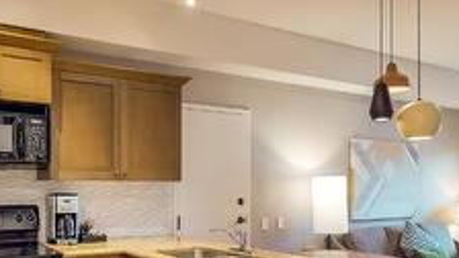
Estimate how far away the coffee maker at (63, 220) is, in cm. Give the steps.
Endpoints: (62, 191), (63, 243)
Actual size ≈ 37.4 cm
Size in the image = √((63 − 62)² + (243 − 191)²) = 52 px
Focal length ≈ 490 px
Depth = focal length × actual size / size in the image = 490 × 37.4 / 52 = 352.4 cm
